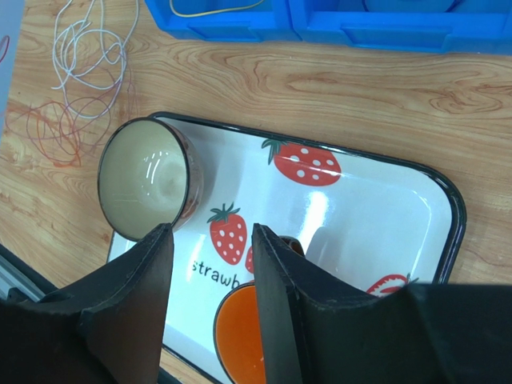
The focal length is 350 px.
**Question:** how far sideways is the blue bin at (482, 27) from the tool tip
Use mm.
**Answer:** Right: 171 millimeters.

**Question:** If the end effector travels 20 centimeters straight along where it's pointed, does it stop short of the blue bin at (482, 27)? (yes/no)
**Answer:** No.

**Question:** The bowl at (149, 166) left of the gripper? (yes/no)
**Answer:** Yes.

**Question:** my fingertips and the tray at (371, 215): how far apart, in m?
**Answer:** Approx. 0.199 meters.

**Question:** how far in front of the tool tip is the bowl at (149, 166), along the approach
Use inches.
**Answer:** Approx. 7.9 inches.

